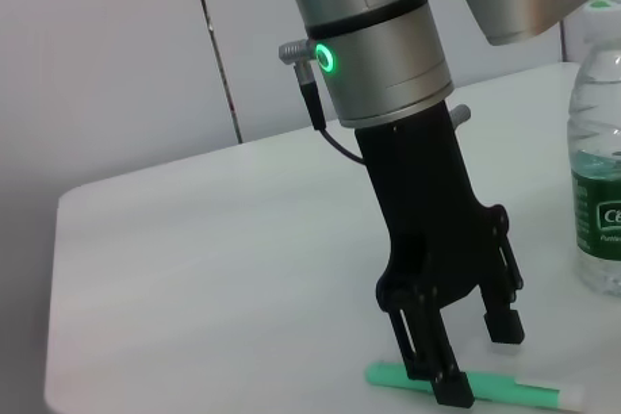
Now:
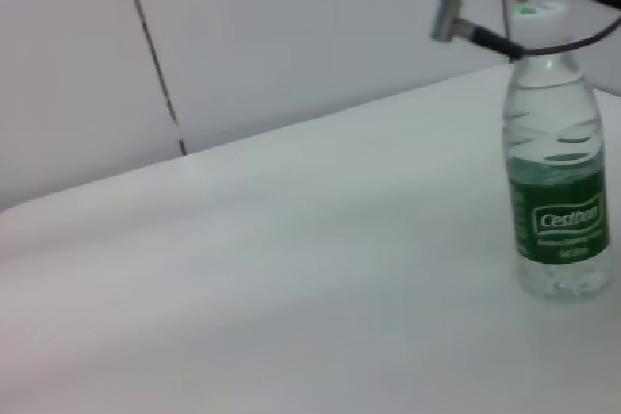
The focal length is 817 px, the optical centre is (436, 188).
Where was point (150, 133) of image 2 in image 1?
[210, 122]
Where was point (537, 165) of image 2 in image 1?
[603, 160]
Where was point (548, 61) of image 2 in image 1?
[618, 56]
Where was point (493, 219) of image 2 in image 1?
[550, 216]
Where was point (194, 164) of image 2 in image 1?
[251, 154]
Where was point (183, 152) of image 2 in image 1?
[239, 140]
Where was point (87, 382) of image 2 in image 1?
[152, 360]
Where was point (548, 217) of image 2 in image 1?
[612, 212]
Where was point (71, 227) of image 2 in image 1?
[133, 212]
